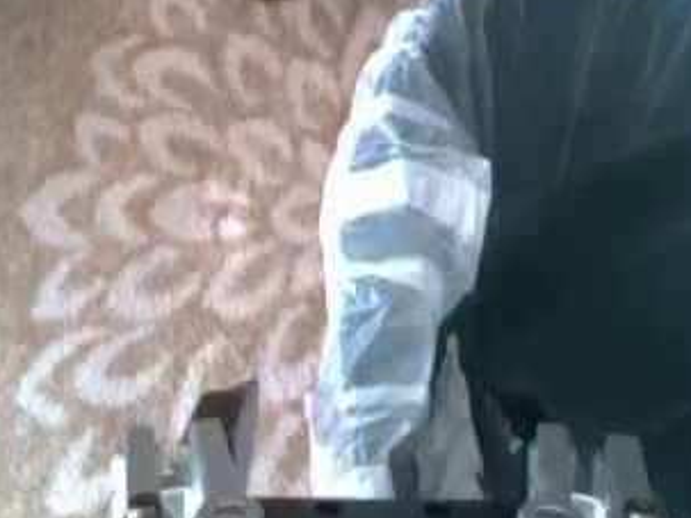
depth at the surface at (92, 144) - 51.6 centimetres
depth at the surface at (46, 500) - 43.3 centimetres
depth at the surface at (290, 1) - 55.5 centimetres
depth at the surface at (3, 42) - 55.0 centimetres
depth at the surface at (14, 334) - 46.9 centimetres
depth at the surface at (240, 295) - 47.4 centimetres
